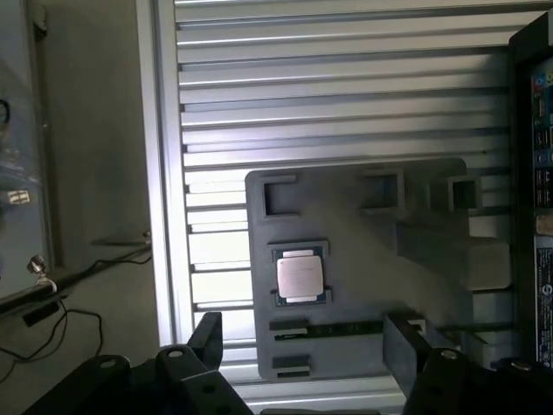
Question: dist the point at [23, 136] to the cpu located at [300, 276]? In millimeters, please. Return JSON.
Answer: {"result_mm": 1090}

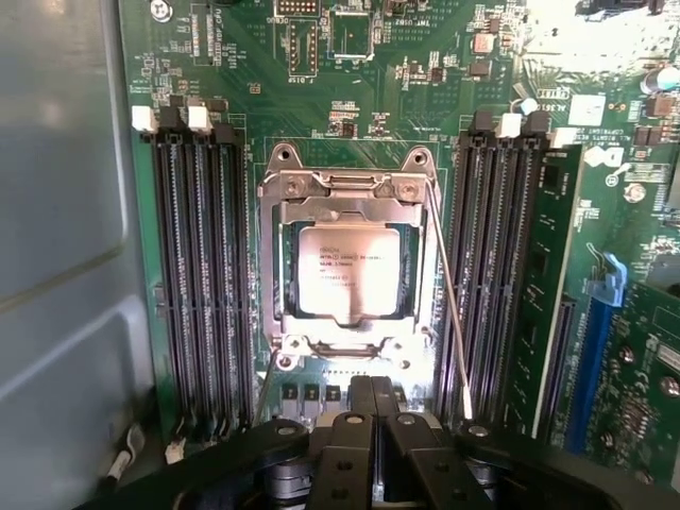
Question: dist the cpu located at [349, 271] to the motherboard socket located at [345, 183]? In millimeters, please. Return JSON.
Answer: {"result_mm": 37}

